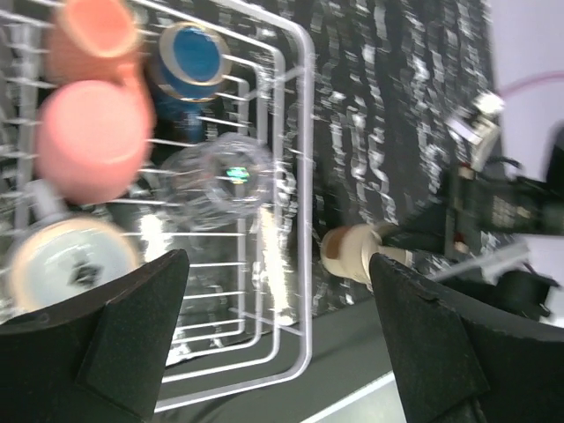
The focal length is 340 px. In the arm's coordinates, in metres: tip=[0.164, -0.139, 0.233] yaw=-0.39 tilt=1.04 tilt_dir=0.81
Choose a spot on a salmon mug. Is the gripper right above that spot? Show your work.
Salmon mug: pixel (94, 37)
Where the gripper would land: (161, 245)
Error right in the picture ≈ -0.071 m
Error up in the picture ≈ 0.135 m
Picture right, in the arm's axes = (cos(yaw), sin(yaw)) = (cos(-0.39), sin(-0.39)) = (0.925, -0.380)
Picture up, in the arm's axes = (-sin(yaw), cos(yaw)) = (0.380, 0.925)
Move = error right × picture right + error up × picture up = -0.071 × (0.925, -0.380) + 0.135 × (0.380, 0.925) = (-0.014, 0.152) m
New position = tip + move = (0.164, -0.139) + (-0.014, 0.152) = (0.150, 0.013) m
Length of the move = √((-0.014)² + 0.152²) = 0.153 m
Lined up (within 0.02 m)? 0.153 ≥ 0.02, so no
